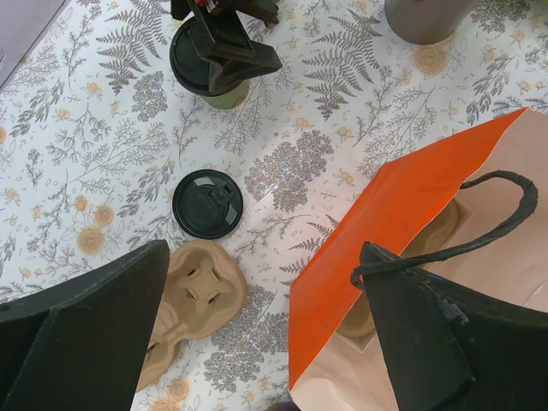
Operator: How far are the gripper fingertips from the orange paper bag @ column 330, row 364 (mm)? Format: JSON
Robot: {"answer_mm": 167}
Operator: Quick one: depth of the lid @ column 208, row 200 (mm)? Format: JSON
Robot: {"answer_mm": 451}
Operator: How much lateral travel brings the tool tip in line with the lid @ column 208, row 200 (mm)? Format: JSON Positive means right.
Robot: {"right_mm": -79}
